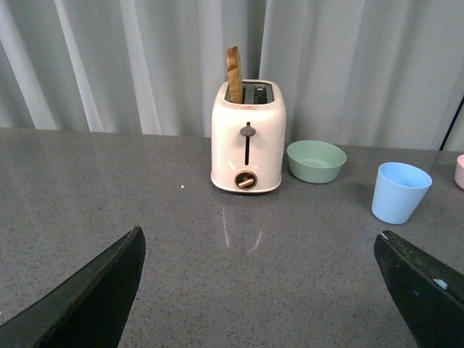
**Question:** What's the approach-axis offset to the cream toaster located at x=248, y=138 from the fingertips (cm)? Spell it out.
**Answer:** Thirty-six centimetres

